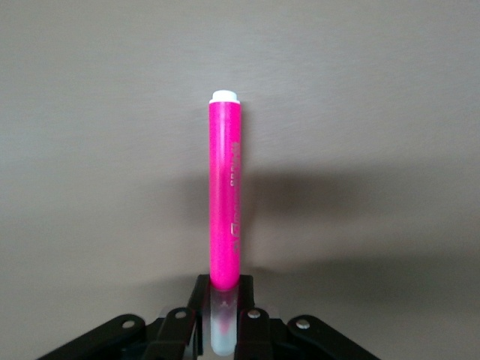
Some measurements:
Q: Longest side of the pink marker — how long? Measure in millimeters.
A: 93 millimeters
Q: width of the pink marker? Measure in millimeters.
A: 14 millimeters
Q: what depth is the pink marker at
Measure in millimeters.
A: 127 millimeters
